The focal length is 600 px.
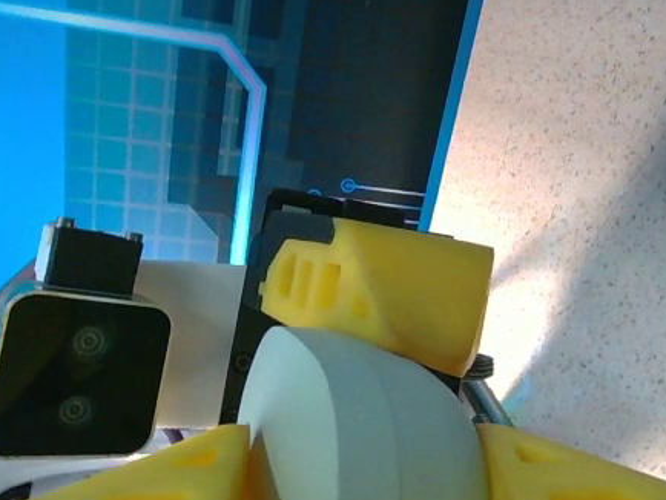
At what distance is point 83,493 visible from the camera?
0.072 m

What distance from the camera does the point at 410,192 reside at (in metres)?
0.734

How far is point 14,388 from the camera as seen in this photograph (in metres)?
0.150

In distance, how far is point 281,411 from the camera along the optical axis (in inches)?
3.40

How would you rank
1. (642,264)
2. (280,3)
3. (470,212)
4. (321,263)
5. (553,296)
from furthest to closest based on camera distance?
(280,3)
(470,212)
(553,296)
(642,264)
(321,263)

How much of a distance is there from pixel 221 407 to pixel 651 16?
33.5cm

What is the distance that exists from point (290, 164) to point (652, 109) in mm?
428

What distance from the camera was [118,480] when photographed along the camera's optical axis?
0.244 ft

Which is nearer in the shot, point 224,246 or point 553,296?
point 553,296

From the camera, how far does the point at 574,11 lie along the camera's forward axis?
1.394 ft

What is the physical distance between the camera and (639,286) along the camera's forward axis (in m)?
0.336

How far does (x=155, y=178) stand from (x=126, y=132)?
5.8 cm

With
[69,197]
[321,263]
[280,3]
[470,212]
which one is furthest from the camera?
[69,197]

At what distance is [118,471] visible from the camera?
76 mm

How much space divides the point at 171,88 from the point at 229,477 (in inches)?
24.54

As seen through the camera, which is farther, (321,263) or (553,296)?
(553,296)

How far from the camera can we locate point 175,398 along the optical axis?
0.183 metres

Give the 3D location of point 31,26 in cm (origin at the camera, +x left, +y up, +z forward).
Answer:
(30.1, 22.3, 60.1)

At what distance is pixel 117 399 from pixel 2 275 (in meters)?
0.623

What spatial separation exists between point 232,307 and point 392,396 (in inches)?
4.70

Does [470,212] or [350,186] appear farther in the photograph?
[350,186]

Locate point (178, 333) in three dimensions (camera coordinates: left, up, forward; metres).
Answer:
(0.047, -0.025, 0.184)

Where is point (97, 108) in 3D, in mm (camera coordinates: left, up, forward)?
(250, 151, 641)
